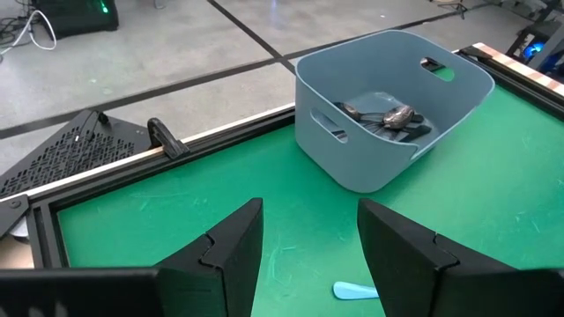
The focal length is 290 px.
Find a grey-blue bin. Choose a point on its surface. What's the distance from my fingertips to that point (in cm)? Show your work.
Where the fingertips would meet: pixel (311, 211), depth ≈ 11.0 cm
Grey-blue bin: pixel (371, 65), depth ≈ 48.1 cm
Forward = object depth - fingertip depth = 48.1 - 11.0 = 37.1 cm
Right of the fingertips ≈ 13.6 cm
Down from the fingertips ≈ -18.1 cm
Total distance = √(forward² + right² + down²) = √(37.1² + 13.6² + (-18.1)²) = 43.5 cm
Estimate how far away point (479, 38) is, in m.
2.926
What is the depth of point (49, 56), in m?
1.844
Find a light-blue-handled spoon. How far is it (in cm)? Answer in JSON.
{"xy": [347, 291], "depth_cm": 29.2}
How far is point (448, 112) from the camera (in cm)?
45.3
